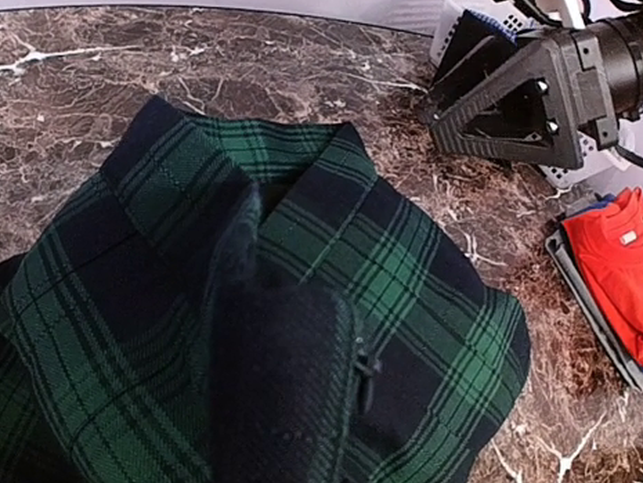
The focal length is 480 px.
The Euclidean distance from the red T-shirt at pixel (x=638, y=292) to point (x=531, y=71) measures 370 millimetres.
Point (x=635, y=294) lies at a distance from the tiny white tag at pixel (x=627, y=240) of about 86 millimetres.
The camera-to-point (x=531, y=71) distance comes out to 204 millimetres.
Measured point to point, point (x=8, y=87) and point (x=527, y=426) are 525 millimetres apart.
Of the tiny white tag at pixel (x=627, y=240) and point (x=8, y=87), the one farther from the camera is the tiny white tag at pixel (x=627, y=240).
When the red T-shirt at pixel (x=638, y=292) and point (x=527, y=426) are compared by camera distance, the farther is the red T-shirt at pixel (x=638, y=292).
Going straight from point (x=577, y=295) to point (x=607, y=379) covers 103 millimetres.
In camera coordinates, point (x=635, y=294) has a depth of 442 millimetres.
